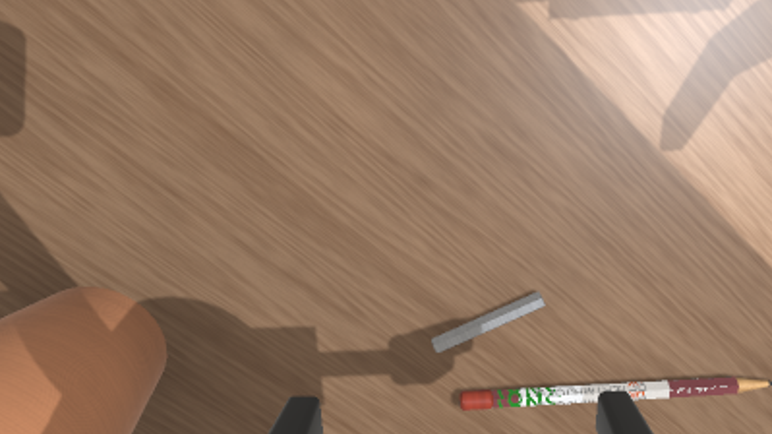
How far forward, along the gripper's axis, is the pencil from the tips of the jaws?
6.3 centimetres
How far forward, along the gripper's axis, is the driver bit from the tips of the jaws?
6.2 centimetres
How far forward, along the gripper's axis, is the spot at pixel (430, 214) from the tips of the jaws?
6.8 centimetres
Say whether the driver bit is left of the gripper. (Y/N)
N
